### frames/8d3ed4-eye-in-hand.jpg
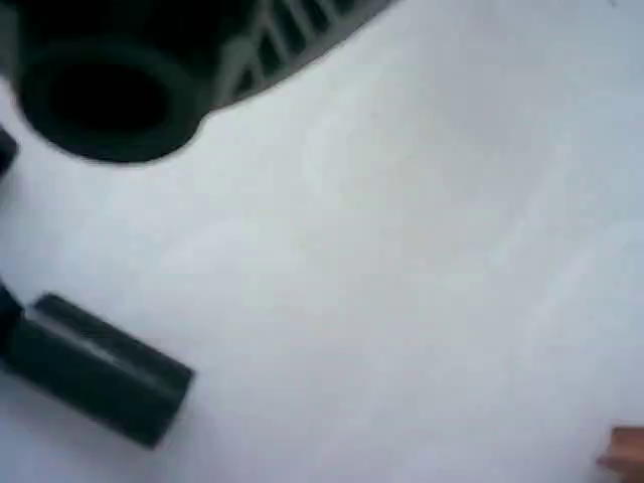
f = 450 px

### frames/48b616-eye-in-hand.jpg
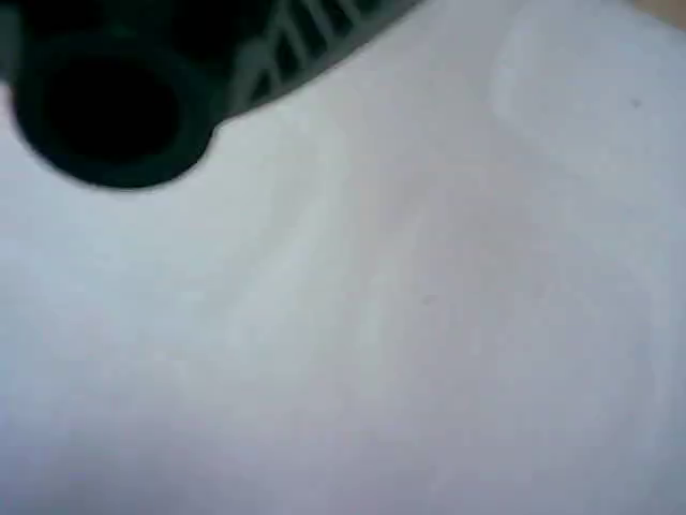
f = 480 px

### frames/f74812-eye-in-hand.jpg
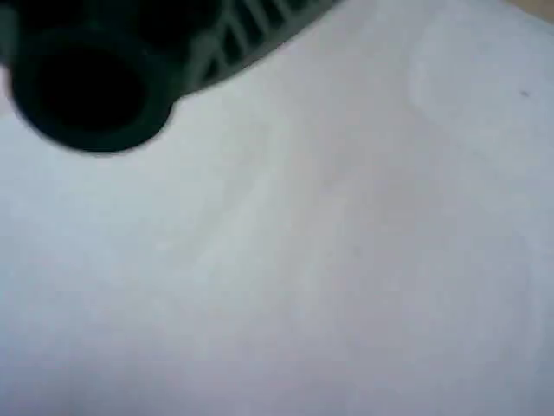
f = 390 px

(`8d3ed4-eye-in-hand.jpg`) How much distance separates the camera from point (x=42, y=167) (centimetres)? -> Approx. 22.0 cm
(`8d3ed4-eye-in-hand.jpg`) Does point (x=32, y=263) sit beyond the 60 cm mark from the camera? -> No
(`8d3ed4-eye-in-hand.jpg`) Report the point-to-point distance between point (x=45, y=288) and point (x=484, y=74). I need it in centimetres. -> Approx. 24.7 cm
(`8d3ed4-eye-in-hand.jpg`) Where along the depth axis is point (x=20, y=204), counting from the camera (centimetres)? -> Approx. 22.3 cm
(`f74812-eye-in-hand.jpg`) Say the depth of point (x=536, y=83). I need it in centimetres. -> Approx. 17.2 cm
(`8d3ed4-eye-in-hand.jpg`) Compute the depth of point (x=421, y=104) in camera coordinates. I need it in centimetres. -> Approx. 23.0 cm
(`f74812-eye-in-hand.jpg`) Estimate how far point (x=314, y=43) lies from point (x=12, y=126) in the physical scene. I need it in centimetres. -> Approx. 14.6 cm
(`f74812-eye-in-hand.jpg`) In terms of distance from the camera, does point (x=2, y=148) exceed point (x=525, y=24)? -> Yes
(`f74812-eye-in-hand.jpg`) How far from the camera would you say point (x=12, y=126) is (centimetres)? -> Approx. 18.4 cm
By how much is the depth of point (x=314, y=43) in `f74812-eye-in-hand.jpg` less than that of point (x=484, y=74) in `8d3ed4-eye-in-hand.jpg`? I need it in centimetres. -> 6.3 cm
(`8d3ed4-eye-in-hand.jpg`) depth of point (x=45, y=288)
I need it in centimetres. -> Approx. 23.2 cm
